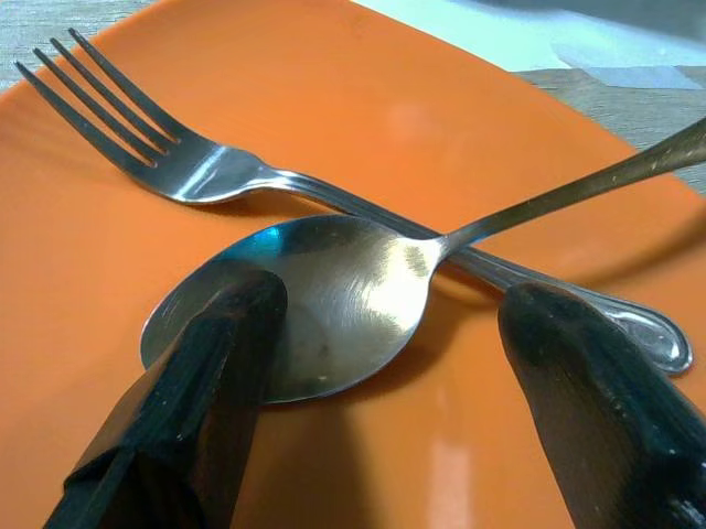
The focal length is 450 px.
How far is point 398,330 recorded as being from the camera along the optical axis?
0.345 ft

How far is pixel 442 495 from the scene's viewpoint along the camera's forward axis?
8.8 centimetres

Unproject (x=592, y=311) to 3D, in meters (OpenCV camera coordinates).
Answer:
(0.042, 0.008, 0.080)

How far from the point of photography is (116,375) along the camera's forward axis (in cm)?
9.6

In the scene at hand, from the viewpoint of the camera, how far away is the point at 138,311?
0.11m

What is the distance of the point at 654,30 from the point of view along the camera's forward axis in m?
0.23

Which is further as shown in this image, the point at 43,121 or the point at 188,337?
the point at 43,121

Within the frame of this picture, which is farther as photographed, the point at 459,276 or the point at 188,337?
the point at 459,276

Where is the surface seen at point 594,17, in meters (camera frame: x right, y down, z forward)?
(0.123, -0.130, 0.229)

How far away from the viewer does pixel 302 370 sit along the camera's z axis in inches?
4.01

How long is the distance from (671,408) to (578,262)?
6.9cm

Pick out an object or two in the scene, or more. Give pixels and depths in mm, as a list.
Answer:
- fork (178,165): 126 mm

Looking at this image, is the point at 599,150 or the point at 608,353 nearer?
the point at 608,353

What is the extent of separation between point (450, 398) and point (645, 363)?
1.70 inches

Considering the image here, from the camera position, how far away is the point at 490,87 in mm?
166

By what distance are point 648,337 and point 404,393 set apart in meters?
0.06

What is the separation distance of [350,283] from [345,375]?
2.2 centimetres

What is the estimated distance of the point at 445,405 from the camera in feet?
0.33
